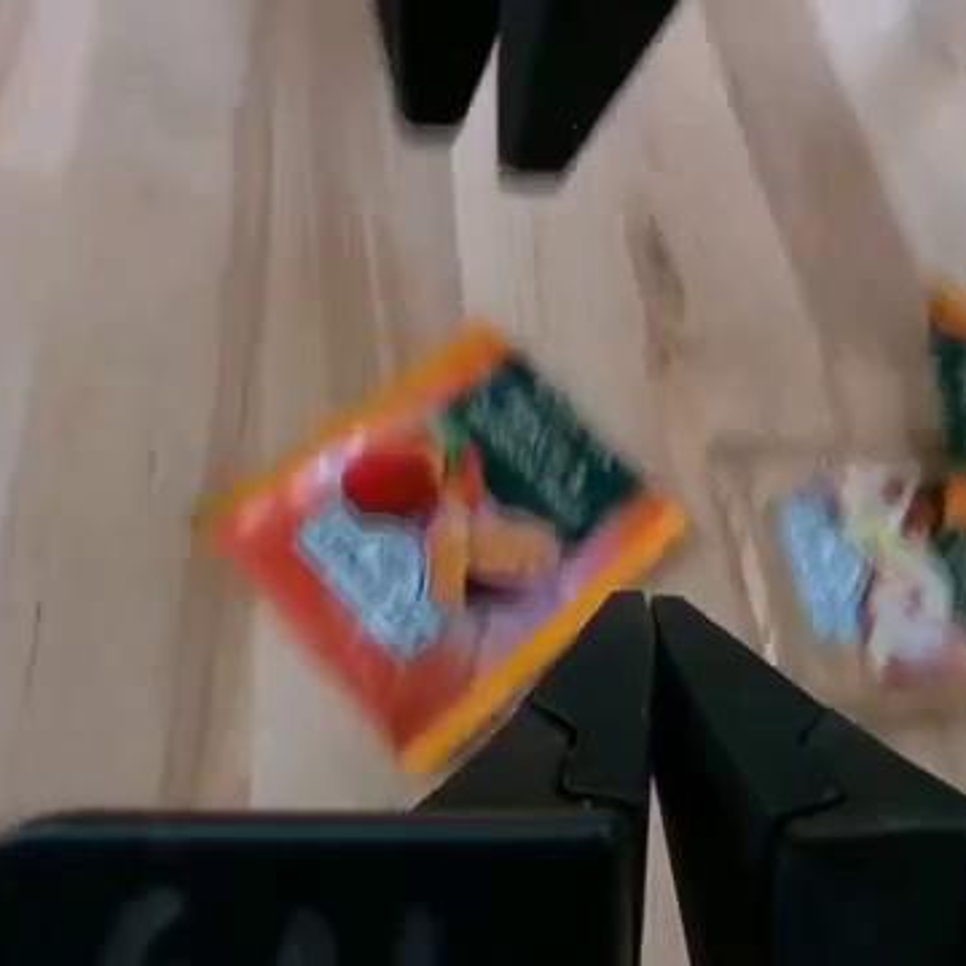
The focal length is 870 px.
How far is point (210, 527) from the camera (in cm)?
16.4
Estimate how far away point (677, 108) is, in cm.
25.7
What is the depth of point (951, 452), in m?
0.204
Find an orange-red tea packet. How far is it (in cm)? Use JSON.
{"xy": [444, 535], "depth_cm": 17.0}
